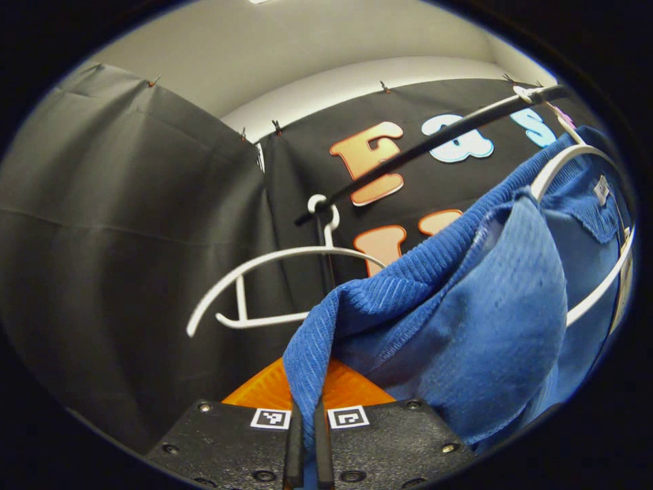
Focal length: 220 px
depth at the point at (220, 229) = 589 millimeters.
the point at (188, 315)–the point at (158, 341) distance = 108 millimeters.
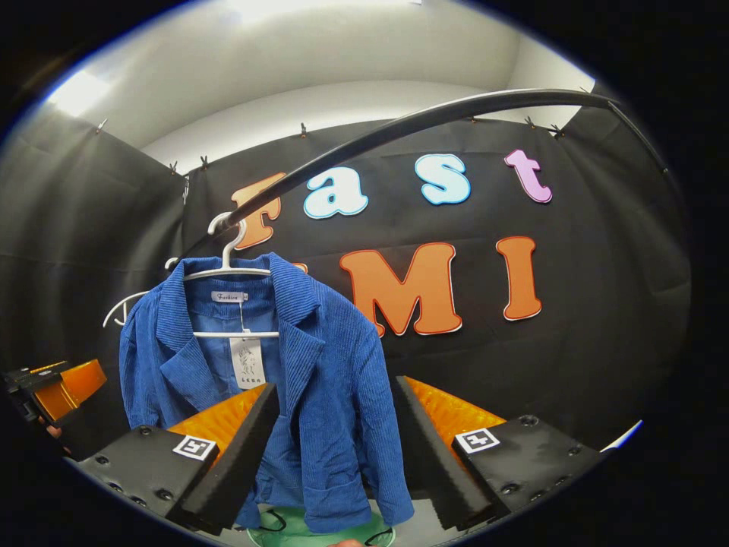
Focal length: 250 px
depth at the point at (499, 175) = 670 millimeters.
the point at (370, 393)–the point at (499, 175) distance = 809 millimeters.
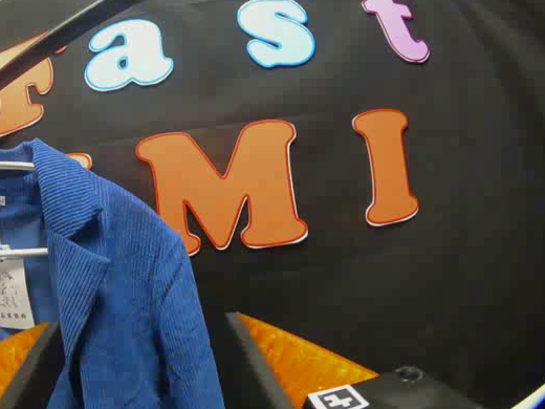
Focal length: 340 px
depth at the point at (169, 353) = 285 millimeters.
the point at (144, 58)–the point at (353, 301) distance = 797 millimeters.
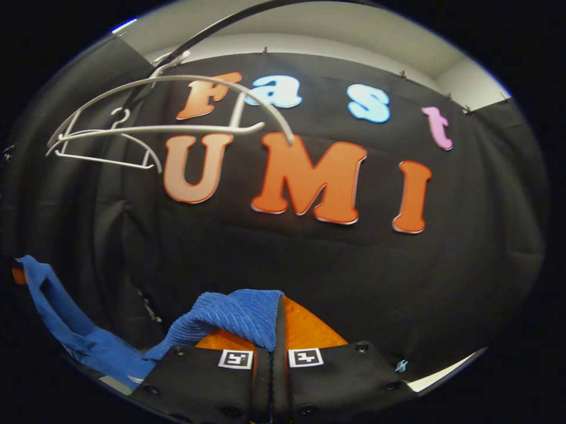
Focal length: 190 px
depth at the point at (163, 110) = 636 millimeters.
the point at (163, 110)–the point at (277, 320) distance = 994 millimeters.
